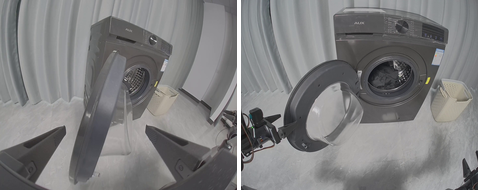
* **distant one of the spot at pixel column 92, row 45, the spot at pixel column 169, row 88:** the spot at pixel column 169, row 88
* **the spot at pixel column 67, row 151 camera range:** 50.5 cm
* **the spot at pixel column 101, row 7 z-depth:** 54.2 cm
